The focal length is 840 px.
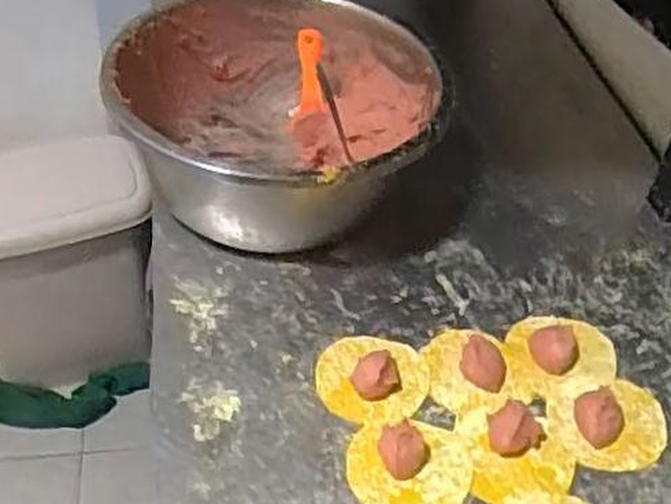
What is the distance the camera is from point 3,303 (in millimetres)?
1500

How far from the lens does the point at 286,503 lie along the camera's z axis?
55.6 centimetres

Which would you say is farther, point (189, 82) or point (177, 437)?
point (189, 82)

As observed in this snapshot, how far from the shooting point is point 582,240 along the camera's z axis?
0.772 metres

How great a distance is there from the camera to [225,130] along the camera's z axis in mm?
803

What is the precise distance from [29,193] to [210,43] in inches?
30.71

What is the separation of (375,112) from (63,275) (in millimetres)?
856

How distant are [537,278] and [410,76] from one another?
20.8cm

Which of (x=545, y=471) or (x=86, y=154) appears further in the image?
(x=86, y=154)

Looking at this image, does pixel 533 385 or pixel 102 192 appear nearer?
pixel 533 385

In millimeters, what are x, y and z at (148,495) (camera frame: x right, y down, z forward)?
(-295, 381, 1314)

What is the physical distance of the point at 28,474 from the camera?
4.557ft

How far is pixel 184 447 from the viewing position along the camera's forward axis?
0.580 meters

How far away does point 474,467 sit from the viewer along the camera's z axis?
584 mm

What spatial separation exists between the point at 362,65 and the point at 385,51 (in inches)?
1.31

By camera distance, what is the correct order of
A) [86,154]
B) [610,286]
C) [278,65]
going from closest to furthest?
1. [610,286]
2. [278,65]
3. [86,154]

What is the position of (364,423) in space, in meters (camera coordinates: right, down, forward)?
(0.020, 0.121, 0.599)

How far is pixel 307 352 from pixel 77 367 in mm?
954

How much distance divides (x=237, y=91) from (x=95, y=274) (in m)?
0.679

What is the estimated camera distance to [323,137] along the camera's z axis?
0.783 m

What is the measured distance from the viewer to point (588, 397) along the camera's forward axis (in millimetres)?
616

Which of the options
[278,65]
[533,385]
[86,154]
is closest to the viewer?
[533,385]

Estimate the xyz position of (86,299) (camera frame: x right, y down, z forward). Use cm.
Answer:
(-43.1, 8.1, 142.9)
